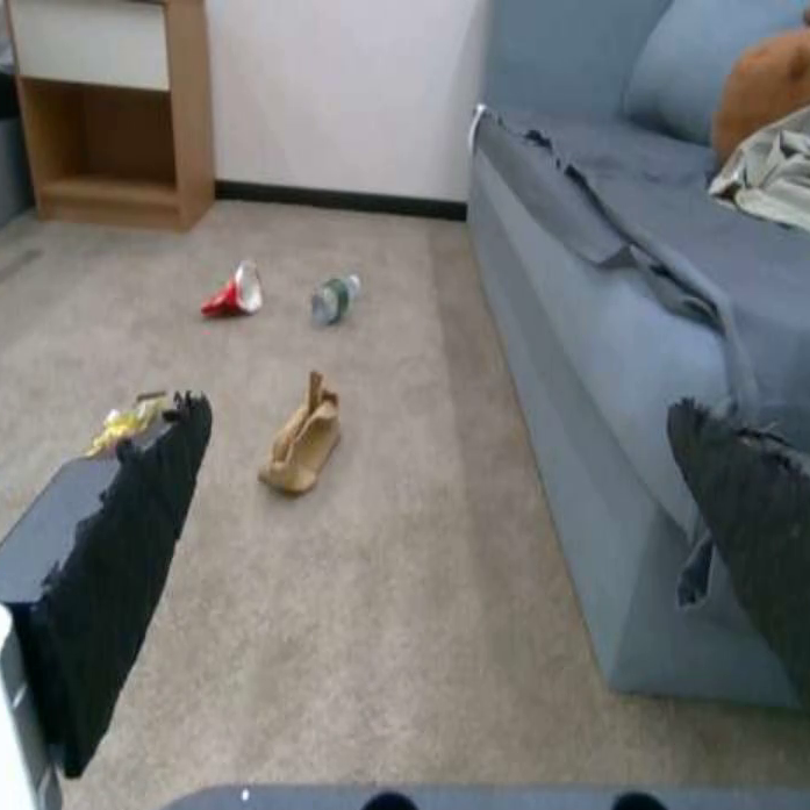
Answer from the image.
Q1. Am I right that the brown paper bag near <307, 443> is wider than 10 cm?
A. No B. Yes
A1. A. No

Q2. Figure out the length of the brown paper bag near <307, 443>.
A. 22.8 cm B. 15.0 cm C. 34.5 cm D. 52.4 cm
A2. B. 15.0 cm

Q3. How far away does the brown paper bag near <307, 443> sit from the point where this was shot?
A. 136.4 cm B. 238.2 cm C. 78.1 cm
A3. C. 78.1 cm

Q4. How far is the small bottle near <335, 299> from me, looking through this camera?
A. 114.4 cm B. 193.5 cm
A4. A. 114.4 cm

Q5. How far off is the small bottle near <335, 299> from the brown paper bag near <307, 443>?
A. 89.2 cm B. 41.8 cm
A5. B. 41.8 cm

